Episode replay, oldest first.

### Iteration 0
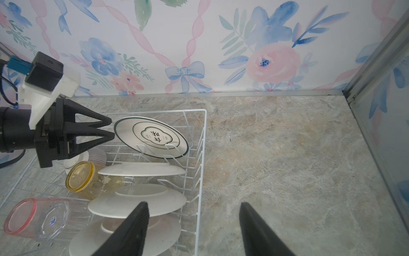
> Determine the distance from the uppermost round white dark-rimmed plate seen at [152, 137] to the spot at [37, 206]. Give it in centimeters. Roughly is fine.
27 centimetres
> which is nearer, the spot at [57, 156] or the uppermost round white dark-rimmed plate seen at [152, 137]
the spot at [57, 156]

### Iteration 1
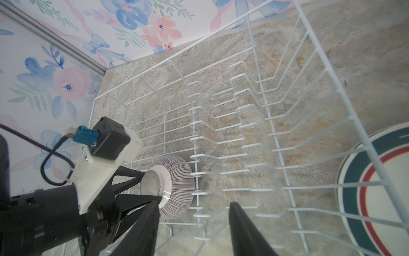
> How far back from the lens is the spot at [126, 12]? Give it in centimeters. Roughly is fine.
41 centimetres
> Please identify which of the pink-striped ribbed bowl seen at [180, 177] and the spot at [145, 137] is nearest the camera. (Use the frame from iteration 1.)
the pink-striped ribbed bowl seen at [180, 177]
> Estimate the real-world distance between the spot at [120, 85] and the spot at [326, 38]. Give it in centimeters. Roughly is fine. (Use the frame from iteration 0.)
68 centimetres

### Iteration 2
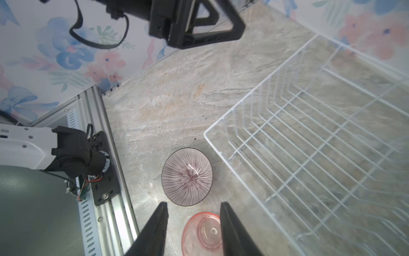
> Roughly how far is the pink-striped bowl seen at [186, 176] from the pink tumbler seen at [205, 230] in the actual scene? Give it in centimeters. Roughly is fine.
11 centimetres
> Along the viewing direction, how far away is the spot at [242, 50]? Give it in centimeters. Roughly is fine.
48 centimetres
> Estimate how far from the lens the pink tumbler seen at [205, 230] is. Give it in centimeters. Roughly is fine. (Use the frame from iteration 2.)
31 centimetres
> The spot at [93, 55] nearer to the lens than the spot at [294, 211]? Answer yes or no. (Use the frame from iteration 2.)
no
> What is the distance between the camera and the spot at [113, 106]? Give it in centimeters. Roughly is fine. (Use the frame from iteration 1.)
55 centimetres
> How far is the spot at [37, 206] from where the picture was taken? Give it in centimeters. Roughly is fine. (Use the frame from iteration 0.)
30 centimetres
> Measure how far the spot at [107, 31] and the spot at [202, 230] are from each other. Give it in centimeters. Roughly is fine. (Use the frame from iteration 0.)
57 centimetres
